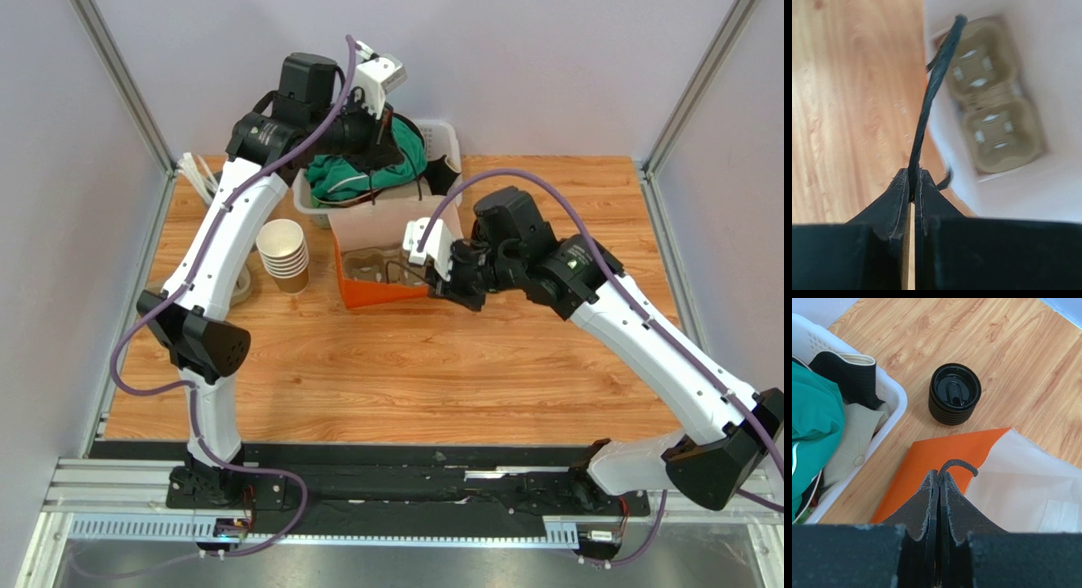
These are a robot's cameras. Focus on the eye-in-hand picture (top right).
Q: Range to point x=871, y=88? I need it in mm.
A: approximately 403mm
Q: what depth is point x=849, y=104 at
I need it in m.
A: approximately 0.39m
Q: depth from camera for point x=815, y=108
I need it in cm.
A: approximately 38cm
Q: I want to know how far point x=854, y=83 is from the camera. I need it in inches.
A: approximately 16in
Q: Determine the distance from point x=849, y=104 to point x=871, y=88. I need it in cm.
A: approximately 4cm
